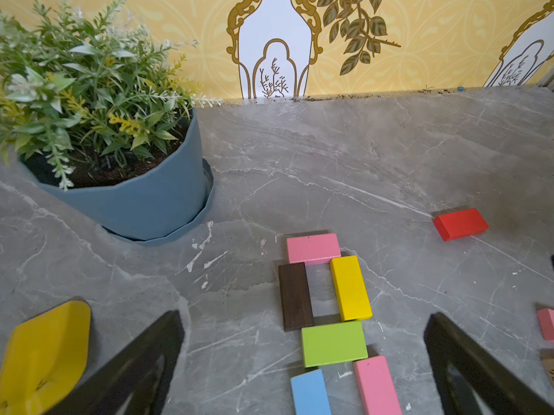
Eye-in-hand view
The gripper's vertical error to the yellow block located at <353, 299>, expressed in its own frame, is 12.9 cm down.
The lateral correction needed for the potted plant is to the left.
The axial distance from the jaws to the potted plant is 11.0 cm.
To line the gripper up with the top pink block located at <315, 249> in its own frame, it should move 1.9 cm to the right and 10.5 cm down.
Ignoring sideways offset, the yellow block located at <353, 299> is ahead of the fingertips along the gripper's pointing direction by 11.8 cm.
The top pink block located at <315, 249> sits 19.4 cm from the gripper's fingertips.
